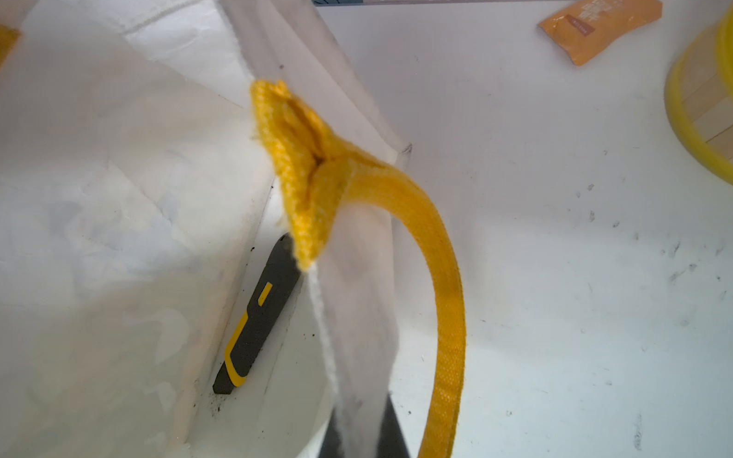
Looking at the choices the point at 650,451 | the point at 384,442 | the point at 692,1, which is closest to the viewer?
the point at 384,442

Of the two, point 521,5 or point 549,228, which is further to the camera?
point 521,5

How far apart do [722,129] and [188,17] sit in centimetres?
35.9

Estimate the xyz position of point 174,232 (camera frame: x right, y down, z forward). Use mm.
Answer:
(-155, 2, 247)

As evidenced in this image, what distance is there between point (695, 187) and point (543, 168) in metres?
0.113

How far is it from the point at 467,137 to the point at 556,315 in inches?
6.59

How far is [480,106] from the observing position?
12.39 inches

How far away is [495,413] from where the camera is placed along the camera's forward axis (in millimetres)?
254

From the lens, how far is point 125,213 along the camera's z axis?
0.221m

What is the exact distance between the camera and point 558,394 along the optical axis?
0.249 meters

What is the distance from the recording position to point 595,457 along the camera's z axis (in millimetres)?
237

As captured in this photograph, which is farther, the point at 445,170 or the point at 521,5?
the point at 521,5

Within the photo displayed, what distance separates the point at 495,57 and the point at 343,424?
0.359 m

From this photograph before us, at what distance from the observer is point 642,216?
264mm

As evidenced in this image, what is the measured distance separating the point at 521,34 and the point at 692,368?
12.13 inches

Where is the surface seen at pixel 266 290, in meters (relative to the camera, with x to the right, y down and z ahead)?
(-0.091, 0.051, 0.286)

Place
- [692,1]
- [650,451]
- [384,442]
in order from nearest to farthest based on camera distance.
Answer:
1. [384,442]
2. [650,451]
3. [692,1]

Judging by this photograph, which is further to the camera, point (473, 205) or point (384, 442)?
point (473, 205)

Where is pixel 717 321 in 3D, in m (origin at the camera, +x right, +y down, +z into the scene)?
(0.259, 0.063, 0.239)

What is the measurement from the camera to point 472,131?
311 millimetres

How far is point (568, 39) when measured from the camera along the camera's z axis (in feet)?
0.996

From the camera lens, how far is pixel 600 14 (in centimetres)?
29.7

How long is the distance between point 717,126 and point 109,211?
45.4 centimetres
